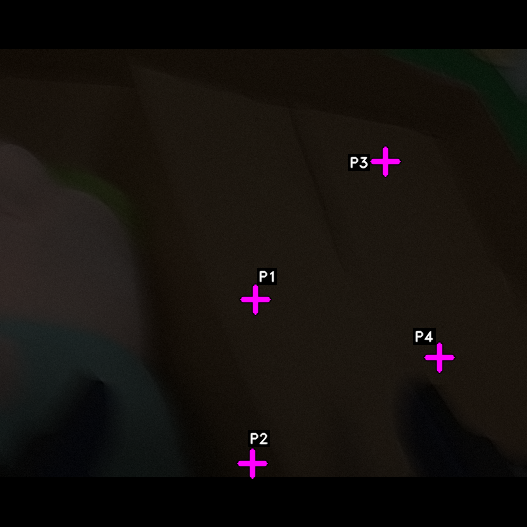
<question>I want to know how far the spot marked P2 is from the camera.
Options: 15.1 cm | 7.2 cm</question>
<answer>15.1 cm</answer>
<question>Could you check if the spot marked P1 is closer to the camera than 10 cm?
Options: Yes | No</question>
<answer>No</answer>
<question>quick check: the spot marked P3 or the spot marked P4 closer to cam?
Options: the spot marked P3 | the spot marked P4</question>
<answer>the spot marked P4</answer>
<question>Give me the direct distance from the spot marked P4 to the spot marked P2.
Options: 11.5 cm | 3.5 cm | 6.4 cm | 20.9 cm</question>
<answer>20.9 cm</answer>
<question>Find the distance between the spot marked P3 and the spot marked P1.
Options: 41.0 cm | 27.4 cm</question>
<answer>27.4 cm</answer>
